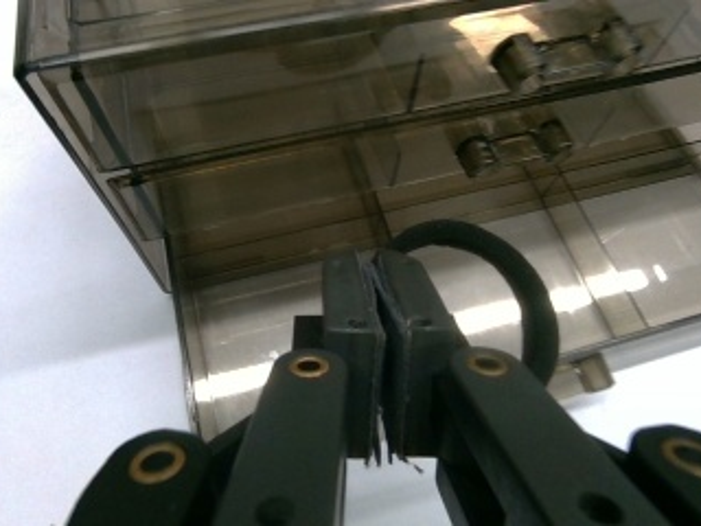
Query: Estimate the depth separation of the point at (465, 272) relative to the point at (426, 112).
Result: 2.3 inches
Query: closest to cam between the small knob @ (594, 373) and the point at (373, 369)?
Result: the point at (373, 369)
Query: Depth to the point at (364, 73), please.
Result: 4.3 inches
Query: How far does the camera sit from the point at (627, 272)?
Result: 7.5 inches
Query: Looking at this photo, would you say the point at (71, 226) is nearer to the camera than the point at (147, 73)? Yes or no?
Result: no
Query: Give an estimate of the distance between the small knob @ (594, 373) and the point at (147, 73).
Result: 5.9 inches
